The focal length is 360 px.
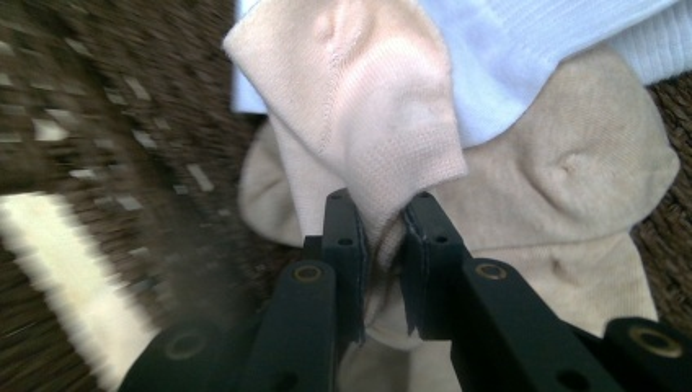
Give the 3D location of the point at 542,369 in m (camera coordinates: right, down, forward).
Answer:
(0.026, 0.023, 0.047)

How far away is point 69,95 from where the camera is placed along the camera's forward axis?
125 millimetres

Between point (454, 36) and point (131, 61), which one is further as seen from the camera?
point (131, 61)

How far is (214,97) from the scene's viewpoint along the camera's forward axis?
0.531 ft

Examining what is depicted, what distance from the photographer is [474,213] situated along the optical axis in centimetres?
12.9

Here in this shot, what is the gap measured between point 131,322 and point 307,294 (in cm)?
6.8

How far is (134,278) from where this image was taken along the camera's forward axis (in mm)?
110

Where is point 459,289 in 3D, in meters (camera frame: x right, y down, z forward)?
(0.024, 0.020, 0.074)

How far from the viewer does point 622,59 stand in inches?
4.85

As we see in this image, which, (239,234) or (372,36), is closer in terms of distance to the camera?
(372,36)

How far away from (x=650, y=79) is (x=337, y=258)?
0.461ft

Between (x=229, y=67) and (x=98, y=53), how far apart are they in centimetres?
6.6

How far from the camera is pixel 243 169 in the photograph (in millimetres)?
162

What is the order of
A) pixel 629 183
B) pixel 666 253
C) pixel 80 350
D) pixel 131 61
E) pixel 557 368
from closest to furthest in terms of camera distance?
pixel 557 368, pixel 80 350, pixel 629 183, pixel 666 253, pixel 131 61

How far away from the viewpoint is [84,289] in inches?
3.80

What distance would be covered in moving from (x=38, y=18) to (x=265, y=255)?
13.1cm

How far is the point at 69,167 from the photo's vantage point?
0.111 metres

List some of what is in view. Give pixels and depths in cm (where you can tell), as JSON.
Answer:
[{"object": "pale pink sock", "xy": [359, 106]}, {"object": "beige sock", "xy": [562, 203], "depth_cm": 11.7}, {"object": "white sock", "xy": [557, 49], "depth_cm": 11.8}]
